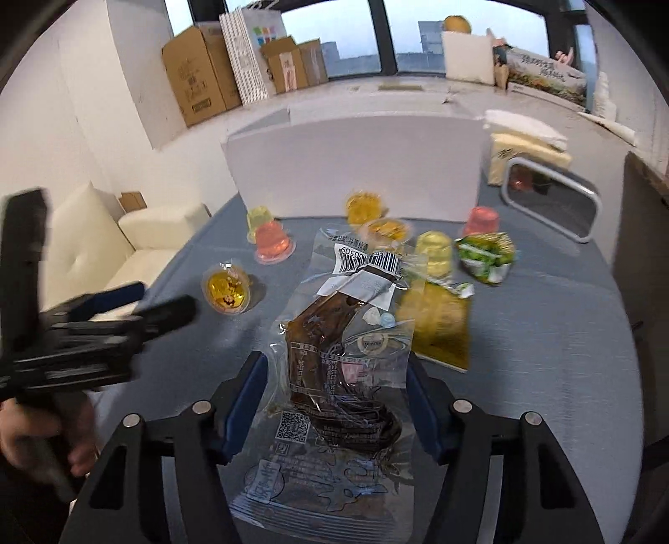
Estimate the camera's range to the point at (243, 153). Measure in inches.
approx. 9.9 inches
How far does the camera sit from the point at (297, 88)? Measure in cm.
approx. 66.2 centimetres
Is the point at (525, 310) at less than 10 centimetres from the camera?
no
